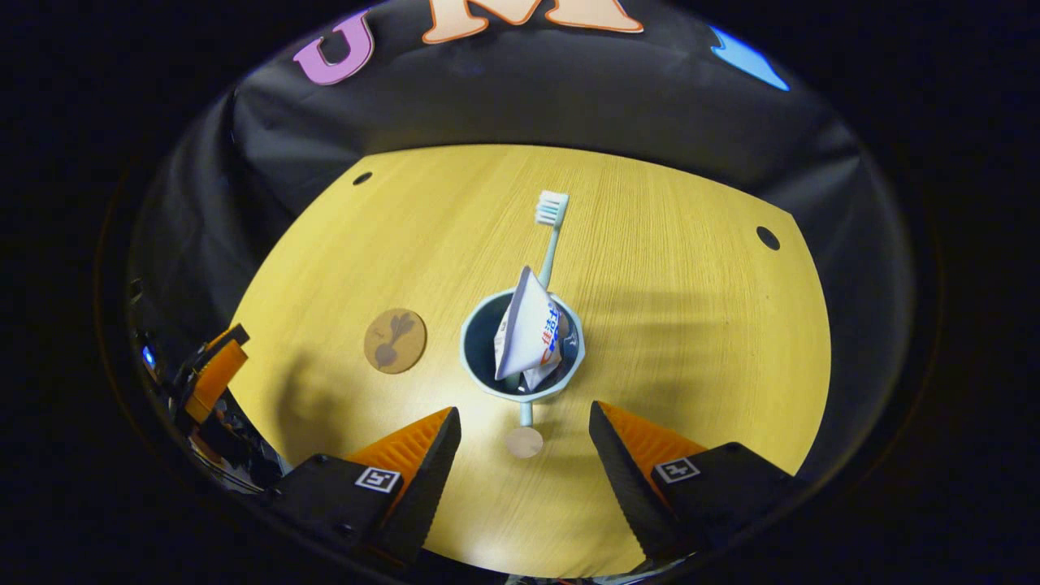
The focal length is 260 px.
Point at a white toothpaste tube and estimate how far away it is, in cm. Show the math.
Location: (529, 327)
Endpoints: (502, 319), (558, 340)
Span in pixels = sqrt((558 - 502)^2 + (340 - 319)^2) = 60 px
Real span: about 2.4 cm
Distance = focal length * real span / span in pixels = 260 * 2.4 / 60 = 10.4 cm
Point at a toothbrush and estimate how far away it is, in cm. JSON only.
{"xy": [550, 210], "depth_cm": 13.6}
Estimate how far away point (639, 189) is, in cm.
34.4
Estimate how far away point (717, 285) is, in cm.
25.1
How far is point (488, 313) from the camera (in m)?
0.176
